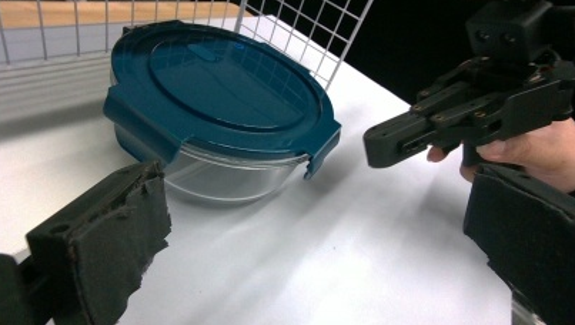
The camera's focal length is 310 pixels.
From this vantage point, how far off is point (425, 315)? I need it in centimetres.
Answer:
22.7 centimetres.
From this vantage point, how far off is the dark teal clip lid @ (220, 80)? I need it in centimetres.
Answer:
20.8 centimetres.
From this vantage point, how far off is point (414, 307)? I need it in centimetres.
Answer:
22.9 centimetres.
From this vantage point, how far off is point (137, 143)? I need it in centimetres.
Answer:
17.0 centimetres.
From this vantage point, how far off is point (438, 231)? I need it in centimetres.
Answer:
30.5 centimetres.
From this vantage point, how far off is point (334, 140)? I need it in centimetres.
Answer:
21.5 centimetres.
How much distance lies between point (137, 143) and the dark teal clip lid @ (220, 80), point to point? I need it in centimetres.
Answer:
6.9 centimetres.
